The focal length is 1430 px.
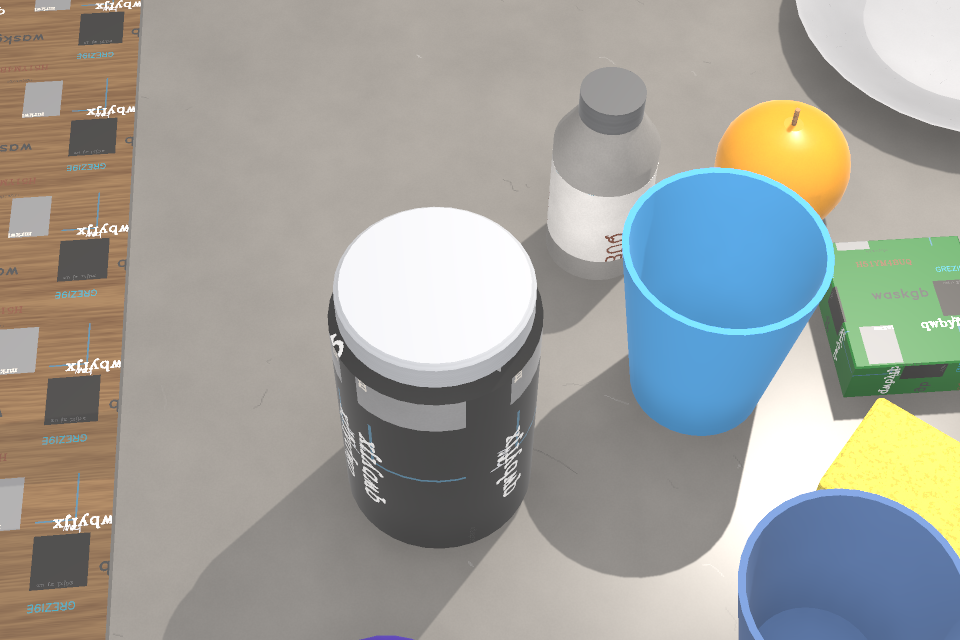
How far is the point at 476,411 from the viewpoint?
1.755 feet

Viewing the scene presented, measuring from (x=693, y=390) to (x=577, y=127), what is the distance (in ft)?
0.43

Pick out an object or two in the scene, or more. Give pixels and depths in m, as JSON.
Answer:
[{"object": "box", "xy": [895, 316], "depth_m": 0.673}, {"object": "jar", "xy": [436, 373], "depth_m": 0.514}]

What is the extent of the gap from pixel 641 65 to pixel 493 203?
132 mm

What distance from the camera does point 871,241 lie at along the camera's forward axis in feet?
2.29

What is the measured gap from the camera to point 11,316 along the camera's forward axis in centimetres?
143.3

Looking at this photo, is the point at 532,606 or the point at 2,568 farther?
the point at 2,568

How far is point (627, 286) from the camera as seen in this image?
23.75 inches

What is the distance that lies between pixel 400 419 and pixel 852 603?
213 mm

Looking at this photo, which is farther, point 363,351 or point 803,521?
point 803,521

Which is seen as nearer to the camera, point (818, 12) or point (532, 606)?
point (532, 606)

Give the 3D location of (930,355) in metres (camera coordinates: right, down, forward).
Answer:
(0.209, 0.016, 0.660)

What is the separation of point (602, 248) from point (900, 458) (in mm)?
174

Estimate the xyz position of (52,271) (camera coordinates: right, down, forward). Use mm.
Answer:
(-440, -50, 1466)

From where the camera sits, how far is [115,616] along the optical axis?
0.61 meters

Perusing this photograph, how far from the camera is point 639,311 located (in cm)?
60.0

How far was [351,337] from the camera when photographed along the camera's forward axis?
521 millimetres

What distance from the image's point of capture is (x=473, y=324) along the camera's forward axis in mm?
522
